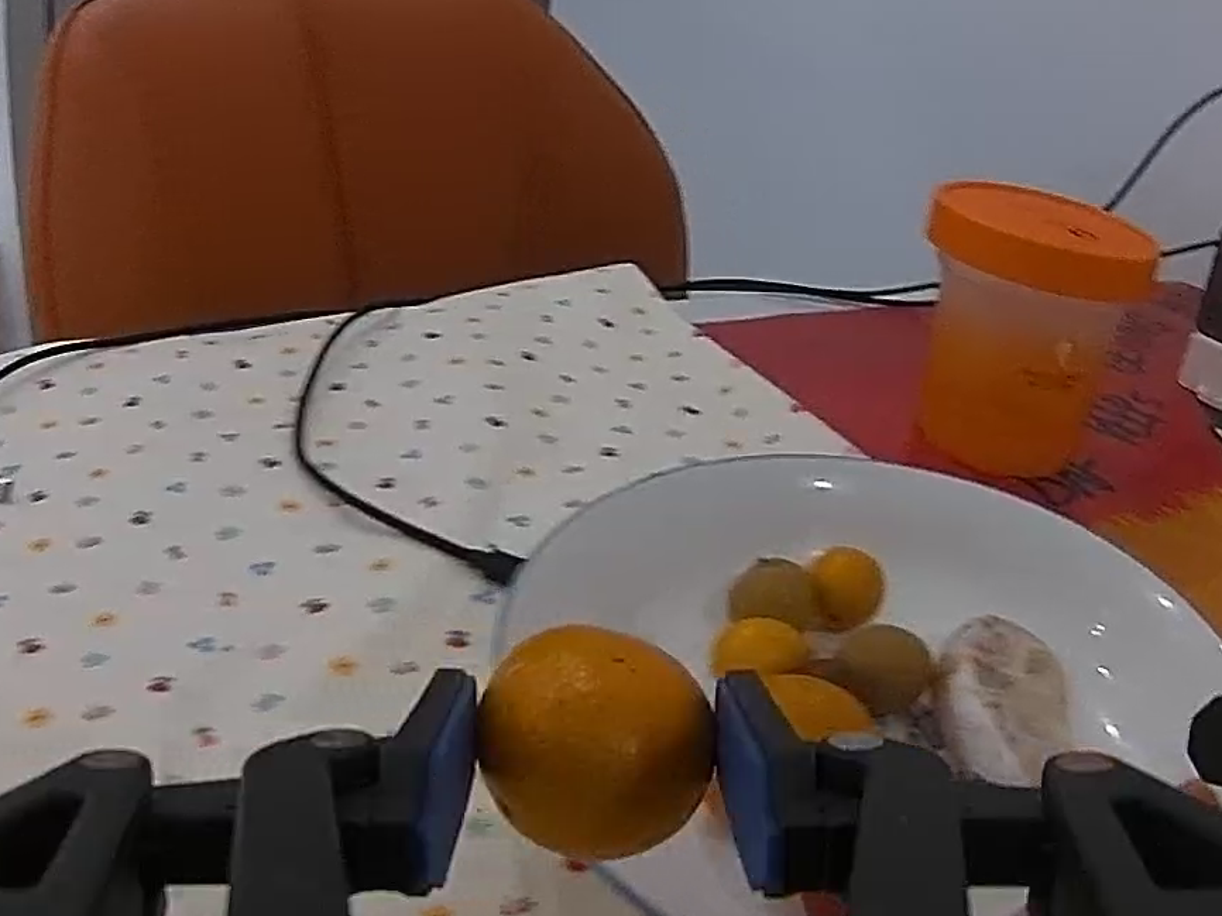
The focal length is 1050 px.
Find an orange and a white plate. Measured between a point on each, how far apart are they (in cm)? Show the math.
Orange: pixel (593, 723), depth ≈ 13.2 cm
White plate: pixel (648, 563), depth ≈ 30.3 cm
Difference in the image plane ≈ 1.4 cm
Depth difference = 30.3 − 13.2 = 17.1 cm
Total distance = √(difference in the image plane² + depth difference²) = √(1.4² + 17.1²) = 17.2 cm
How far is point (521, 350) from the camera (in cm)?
48.3
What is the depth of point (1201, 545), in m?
0.396
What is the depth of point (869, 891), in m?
0.075
